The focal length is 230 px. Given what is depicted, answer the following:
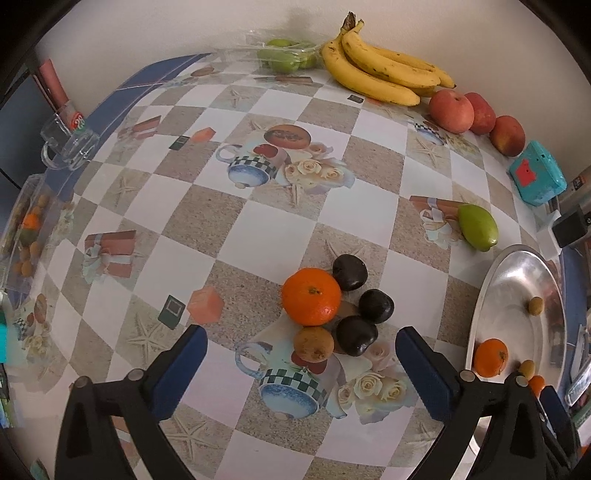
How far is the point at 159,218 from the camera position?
0.189 m

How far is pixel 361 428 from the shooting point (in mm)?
136

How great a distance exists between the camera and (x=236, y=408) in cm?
14.0

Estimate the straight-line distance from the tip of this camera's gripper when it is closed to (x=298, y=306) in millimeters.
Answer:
11

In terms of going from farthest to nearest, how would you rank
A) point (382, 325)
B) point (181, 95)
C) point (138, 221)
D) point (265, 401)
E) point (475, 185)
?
point (181, 95) → point (475, 185) → point (138, 221) → point (382, 325) → point (265, 401)

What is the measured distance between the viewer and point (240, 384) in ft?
0.479

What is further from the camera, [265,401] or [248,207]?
[248,207]

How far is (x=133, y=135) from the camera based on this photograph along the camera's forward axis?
0.233 m

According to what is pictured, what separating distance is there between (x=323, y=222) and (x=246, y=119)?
0.170m

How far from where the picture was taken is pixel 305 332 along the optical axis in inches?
5.62

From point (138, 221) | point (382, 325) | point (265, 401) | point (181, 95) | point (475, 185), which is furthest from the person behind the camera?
point (181, 95)

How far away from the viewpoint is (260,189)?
0.657 ft

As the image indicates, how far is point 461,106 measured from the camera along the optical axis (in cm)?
20.0

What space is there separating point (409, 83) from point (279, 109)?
0.189 m

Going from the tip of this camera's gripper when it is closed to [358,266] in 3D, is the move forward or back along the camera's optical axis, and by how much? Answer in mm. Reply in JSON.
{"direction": "forward", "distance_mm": 29}

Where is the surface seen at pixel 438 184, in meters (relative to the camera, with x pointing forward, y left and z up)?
(0.209, -0.156, 0.085)

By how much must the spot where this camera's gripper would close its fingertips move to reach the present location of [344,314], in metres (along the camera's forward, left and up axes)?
(0.036, -0.034, -0.006)

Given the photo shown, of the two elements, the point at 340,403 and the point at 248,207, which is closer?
the point at 340,403

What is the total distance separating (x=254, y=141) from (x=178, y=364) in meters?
0.225

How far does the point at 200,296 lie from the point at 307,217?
0.361 feet

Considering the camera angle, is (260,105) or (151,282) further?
(260,105)

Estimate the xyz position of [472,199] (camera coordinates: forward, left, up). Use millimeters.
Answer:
(206, -207, 72)

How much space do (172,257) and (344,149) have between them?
200mm

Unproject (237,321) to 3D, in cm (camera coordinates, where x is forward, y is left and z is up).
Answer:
(16.2, 4.6, -4.6)

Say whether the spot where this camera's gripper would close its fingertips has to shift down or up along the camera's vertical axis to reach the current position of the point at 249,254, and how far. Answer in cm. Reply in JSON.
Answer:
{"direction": "up", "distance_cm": 3.9}

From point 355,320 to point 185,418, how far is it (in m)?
0.157

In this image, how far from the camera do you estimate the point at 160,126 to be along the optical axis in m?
0.235
